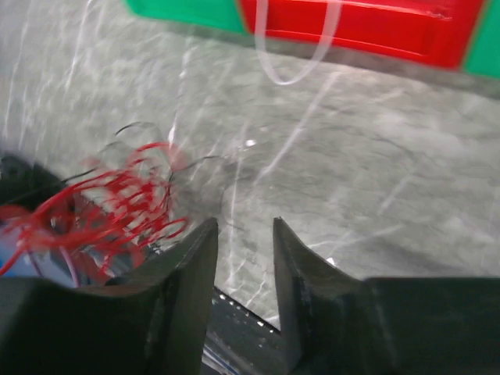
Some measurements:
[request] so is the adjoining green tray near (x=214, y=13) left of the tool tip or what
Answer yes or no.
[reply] yes
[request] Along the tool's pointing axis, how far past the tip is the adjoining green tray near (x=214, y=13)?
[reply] Estimated 12.8cm.
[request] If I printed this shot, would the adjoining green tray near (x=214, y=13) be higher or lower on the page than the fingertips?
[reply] The adjoining green tray near (x=214, y=13) is higher in the shot.
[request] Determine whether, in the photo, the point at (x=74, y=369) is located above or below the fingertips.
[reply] In the photo, the point at (x=74, y=369) is below the fingertips.
